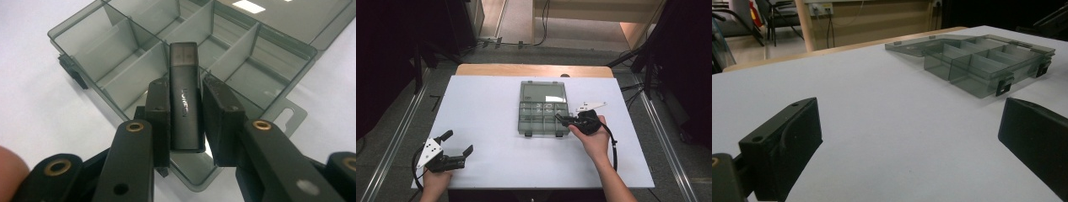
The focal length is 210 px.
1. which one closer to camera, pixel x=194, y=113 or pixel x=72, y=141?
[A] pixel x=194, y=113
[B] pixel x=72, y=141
A
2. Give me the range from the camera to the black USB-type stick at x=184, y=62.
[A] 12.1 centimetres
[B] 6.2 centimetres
A
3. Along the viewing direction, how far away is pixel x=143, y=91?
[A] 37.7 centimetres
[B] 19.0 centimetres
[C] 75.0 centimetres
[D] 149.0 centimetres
B
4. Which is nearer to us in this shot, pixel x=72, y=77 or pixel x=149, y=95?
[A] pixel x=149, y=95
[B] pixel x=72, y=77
A
